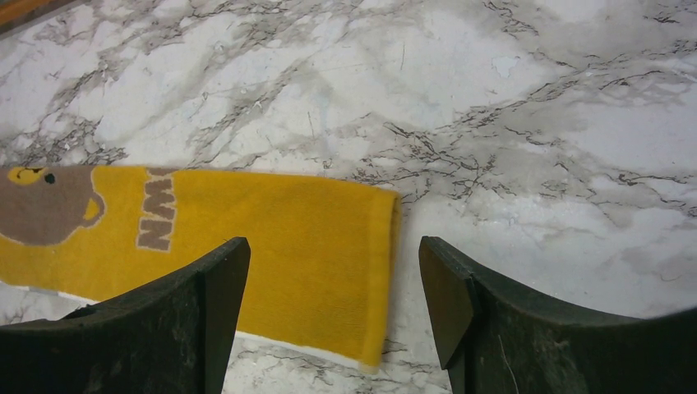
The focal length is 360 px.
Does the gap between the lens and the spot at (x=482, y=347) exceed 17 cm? no
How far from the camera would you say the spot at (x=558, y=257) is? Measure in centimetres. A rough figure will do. 21
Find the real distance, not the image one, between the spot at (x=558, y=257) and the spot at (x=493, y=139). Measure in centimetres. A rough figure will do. 8
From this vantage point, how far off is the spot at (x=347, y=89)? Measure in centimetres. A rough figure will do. 27
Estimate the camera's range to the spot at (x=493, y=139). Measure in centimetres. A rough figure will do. 23
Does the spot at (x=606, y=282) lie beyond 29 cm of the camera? no
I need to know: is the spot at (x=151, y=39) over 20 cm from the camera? yes
